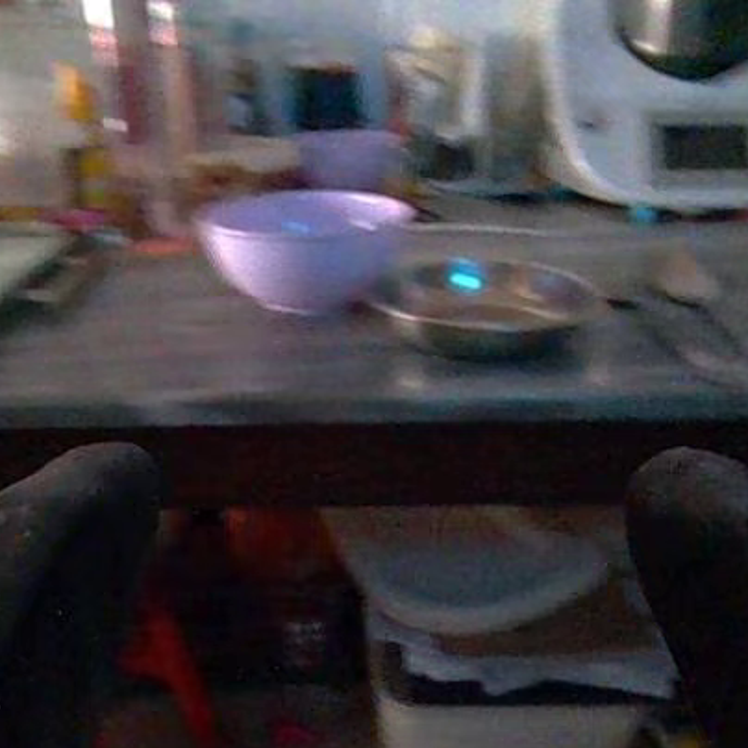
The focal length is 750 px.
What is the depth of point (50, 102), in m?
0.685
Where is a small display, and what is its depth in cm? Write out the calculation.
Location: (717, 147)
Edge pixels: (706, 124), (706, 171)
Size in the image = 171 - 124 = 47 px
Actual size ~ 4.8 cm
Distance = focal length * actual size / size in the image = 750 * 4.8 / 47 = 76.6 cm
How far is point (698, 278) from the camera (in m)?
0.586
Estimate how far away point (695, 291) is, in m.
0.555
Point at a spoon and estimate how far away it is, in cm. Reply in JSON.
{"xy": [684, 282], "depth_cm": 57.2}
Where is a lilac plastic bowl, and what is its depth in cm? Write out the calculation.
Location: (300, 250)
Edge pixels: (206, 252), (397, 252)
Size in the image = 397 - 206 = 191 px
Actual size ~ 12.5 cm
Distance = focal length * actual size / size in the image = 750 * 12.5 / 191 = 49.1 cm
